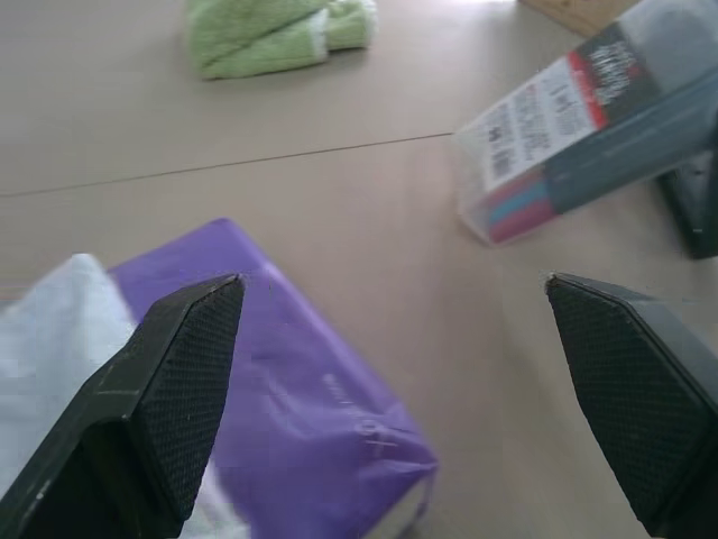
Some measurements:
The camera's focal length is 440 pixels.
In terms of depth, which comes first from the camera: the surface at (199, 302) or the surface at (346, 155)? Answer: the surface at (199, 302)
I need the actual distance from the surface at (711, 279) to the surface at (624, 384), not the on-screen one. Answer in inches. Answer: 6.7 inches
I need to know if the surface at (156, 454) is closer than 1.6 inches to the camera. (Y/N) Answer: N
